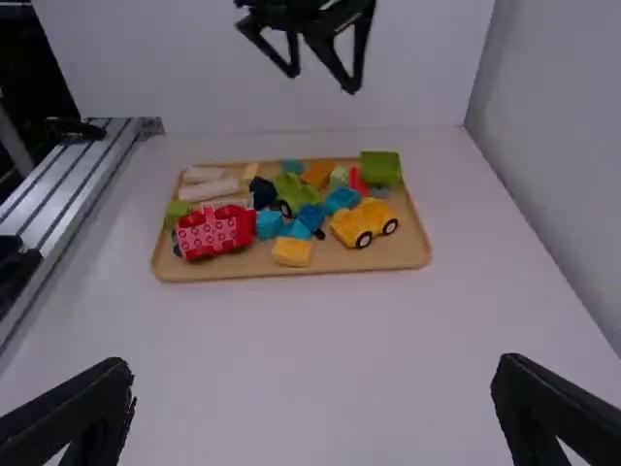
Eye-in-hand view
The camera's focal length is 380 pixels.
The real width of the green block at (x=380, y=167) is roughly six centimetres.
